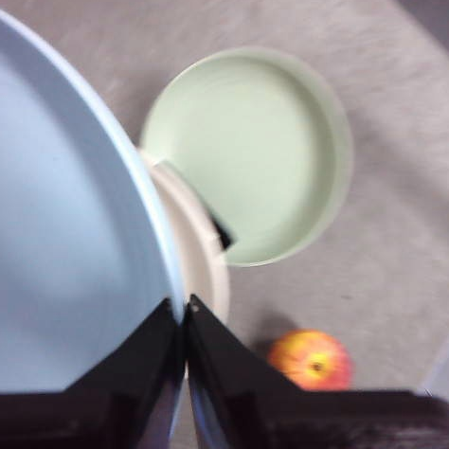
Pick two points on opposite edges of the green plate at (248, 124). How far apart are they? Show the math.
Physical size ≈ 19.4 cm
Opposite edges: (195, 64), (322, 231)
Size in the image = √((322 − 195)² + (231 − 64)²) = 210 px
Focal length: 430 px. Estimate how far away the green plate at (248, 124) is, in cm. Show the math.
Depth = focal length × physical size ÷ size in the image = 430 × 19.4 ÷ 210 = 39.7 cm
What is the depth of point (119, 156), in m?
0.125
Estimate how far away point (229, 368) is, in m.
0.087
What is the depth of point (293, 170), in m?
0.415
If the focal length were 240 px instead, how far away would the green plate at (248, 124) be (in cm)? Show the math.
Depth = focal length × physical size ÷ size in the image = 240 × 19.4 ÷ 210 = 22.2 cm
